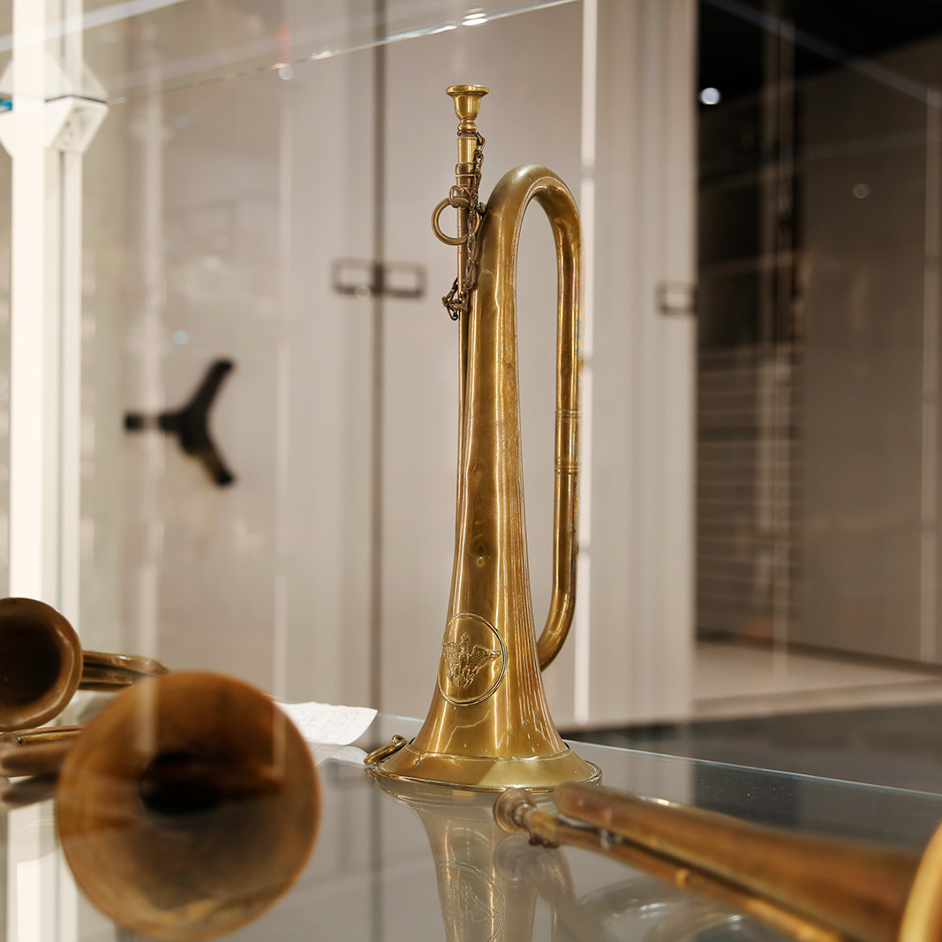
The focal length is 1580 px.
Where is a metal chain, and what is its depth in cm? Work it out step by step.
Pixel: (471, 235)
Opposite edges: (457, 320), (478, 131)
Size in pixels = √((478 − 457)² + (320 − 131)²) = 190 px
Real size ≈ 9.7 cm
Distance from the camera = focal length × real size / size in pixels = 1580 × 9.7 / 190 = 80.7 cm
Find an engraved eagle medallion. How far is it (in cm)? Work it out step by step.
Pixel: (471, 659)
Opposite edges: (464, 705), (476, 614)
Size in pixels = √((476 − 464)² + (705 − 614)²) = 92 px
Real size ≈ 4.7 cm
Distance from the camera = focal length × real size / size in pixels = 1580 × 4.7 / 92 = 80.7 cm
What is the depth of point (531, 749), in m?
0.795
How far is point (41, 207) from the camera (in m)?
1.091
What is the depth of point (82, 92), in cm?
108.0
